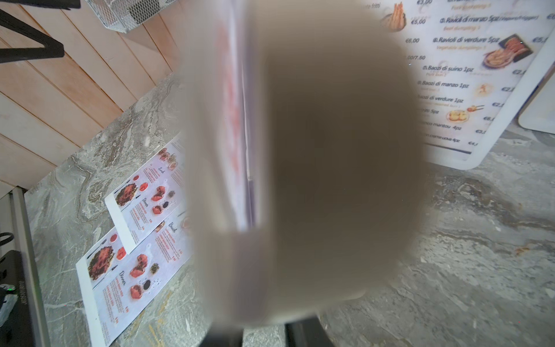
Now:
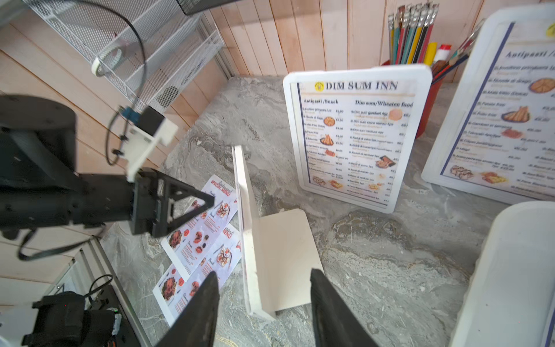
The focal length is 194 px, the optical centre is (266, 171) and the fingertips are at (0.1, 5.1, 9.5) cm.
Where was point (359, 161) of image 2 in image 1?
[447, 59]
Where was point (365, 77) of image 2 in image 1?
out of view
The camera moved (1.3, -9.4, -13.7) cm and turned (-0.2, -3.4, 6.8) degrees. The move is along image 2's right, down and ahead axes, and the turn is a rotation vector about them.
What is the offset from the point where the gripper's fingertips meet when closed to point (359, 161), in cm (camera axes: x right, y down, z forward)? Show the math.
Match in image 1: (447, 59)
Lens distortion: small
Without the rotation = (447, 59) rotated by (0.2, 3.4, -6.8) degrees = (454, 29)
Shift in y = 29 - 161 = -132 px
Pixels from centre = 29 - 171 = -142 px
Depth = (focal length * move down - pixels from centre * move ahead) / shift = (194 * (-9.4) - (-142) * (-13.7)) / (-132) = (-1823.6 - 1945.4) / (-132) = -3769 / (-132) = 28.6 cm
Right of the camera = (x - centre x) * depth / focal length = (359 - 266) * 28.6 / 194 = 13.7 cm
Down from the camera = (y - centre y) * depth / focal length = (161 - 171) * 28.6 / 194 = -1.5 cm
From the fingertips = (right, down, depth) - fingertips = (13.7, -1.5, 28.6) - (0.1, 5.1, 9.5) = (13.6, -6.6, 19.1) cm
Would closing now pinch that exact spot? no
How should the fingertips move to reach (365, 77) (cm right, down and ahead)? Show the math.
Match in image 1: out of view, so can't triangulate
Estimated depth ≈ 21.9 cm
Right of the camera ≈ 11.2 cm
Down from the camera ≈ -9.9 cm
From the fingertips = (right, down, depth) - fingertips = (11.2, -9.9, 21.9) - (0.1, 5.1, 9.5) = (11.1, -15.0, 12.4) cm
Would closing now pinch that exact spot? no
